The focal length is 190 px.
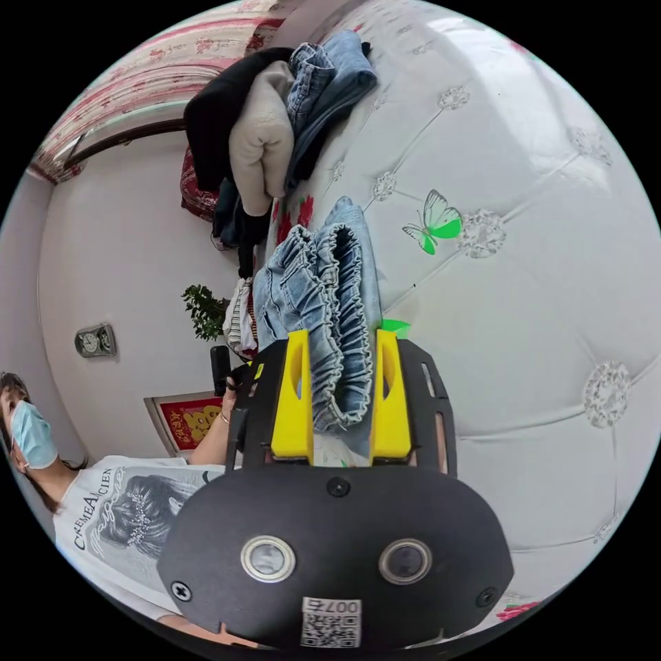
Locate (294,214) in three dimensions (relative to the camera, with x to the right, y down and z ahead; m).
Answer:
(-0.085, -0.284, 0.382)

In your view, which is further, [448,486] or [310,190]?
[310,190]

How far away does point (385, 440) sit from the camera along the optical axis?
61 millimetres

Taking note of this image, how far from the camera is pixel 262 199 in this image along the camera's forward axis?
0.43m

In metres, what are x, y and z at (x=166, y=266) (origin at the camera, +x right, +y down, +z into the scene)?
(-1.494, -0.658, 1.299)

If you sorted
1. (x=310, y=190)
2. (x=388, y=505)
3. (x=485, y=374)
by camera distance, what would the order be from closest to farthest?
(x=388, y=505), (x=485, y=374), (x=310, y=190)

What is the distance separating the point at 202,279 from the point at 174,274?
27.9cm

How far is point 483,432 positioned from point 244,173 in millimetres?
568

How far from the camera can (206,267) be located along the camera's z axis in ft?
4.88

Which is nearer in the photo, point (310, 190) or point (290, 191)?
point (310, 190)

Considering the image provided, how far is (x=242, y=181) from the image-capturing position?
0.34 metres

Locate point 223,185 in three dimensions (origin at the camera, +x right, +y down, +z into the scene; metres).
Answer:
(-0.411, -0.583, 0.525)

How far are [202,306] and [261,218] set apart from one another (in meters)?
0.84

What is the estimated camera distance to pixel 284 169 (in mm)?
329

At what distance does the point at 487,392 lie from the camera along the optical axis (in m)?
0.08

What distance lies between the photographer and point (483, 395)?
0.08 metres

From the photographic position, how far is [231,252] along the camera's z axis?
1553 mm

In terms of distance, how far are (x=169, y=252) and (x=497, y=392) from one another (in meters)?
2.13

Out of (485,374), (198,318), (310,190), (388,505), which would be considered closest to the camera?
(388,505)

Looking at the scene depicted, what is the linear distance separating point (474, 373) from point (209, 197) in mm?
1577

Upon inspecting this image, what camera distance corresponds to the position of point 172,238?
1.25 metres

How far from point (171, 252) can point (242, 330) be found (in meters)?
1.29

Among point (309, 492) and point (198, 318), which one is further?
point (198, 318)
